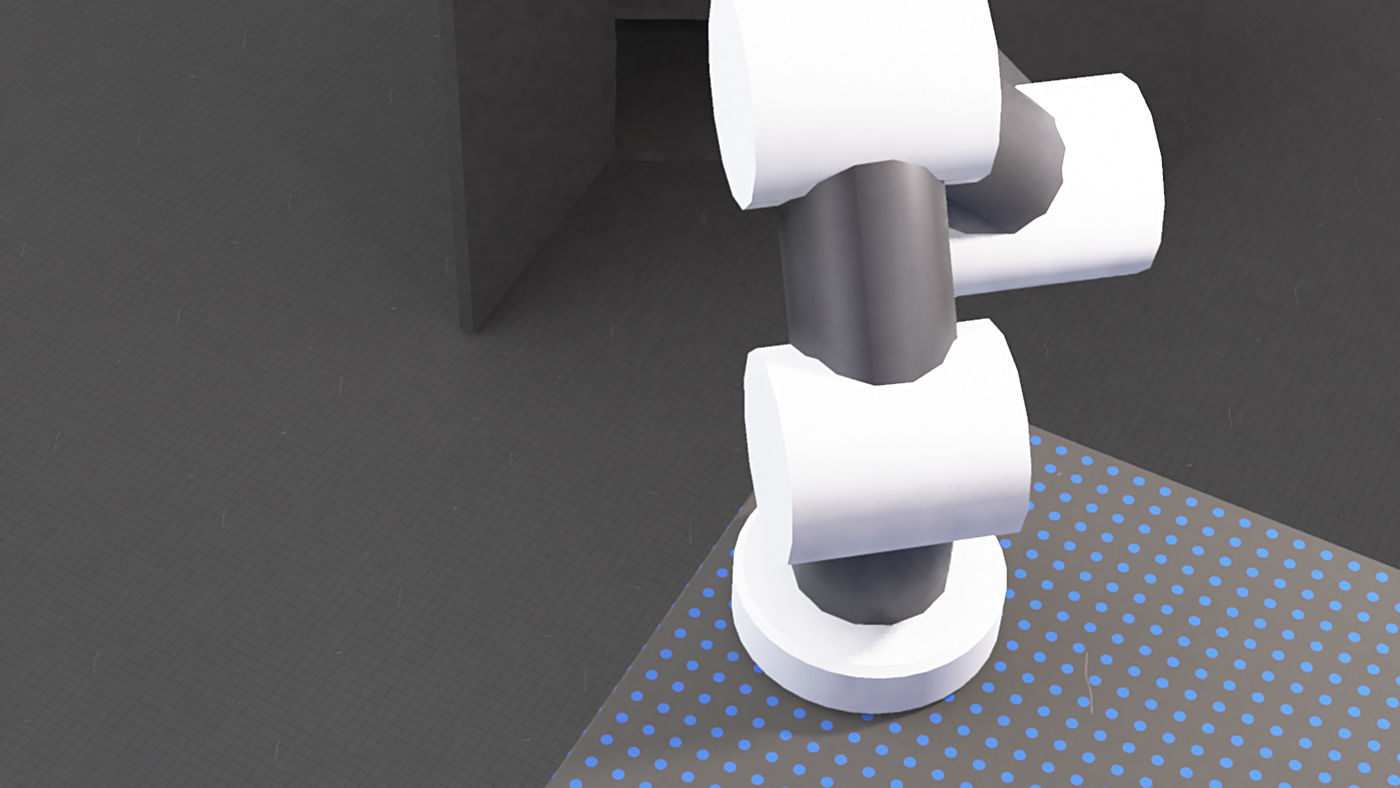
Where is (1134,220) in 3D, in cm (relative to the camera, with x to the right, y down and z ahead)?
(20.5, -8.2, 121.1)

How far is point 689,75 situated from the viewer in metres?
2.61

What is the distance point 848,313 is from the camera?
109.5 centimetres

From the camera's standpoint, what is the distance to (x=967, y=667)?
1.18 meters

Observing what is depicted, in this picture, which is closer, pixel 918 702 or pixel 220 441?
pixel 918 702

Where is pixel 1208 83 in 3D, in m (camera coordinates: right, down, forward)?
(0.523, -0.319, 2.638)

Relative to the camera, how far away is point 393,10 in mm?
2692

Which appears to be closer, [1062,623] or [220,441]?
[1062,623]

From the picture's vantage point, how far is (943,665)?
1167mm

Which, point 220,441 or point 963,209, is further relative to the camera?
point 220,441

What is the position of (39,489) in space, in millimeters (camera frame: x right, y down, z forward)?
(-574, 83, 2229)

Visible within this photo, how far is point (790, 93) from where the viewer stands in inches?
41.74

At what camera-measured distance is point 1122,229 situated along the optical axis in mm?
1213

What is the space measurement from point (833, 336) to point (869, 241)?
44 millimetres

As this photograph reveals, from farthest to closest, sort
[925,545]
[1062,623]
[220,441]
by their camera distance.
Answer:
[220,441], [1062,623], [925,545]

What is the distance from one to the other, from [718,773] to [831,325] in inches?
8.49

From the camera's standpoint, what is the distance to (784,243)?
111.4 cm

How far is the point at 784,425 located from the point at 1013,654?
19.9 centimetres

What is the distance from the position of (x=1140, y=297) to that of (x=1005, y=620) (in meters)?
1.24

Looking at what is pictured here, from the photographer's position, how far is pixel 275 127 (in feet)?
8.40

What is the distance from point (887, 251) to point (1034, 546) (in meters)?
0.23

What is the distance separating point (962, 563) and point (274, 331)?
4.199ft

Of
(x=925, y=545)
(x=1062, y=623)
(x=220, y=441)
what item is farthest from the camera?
(x=220, y=441)
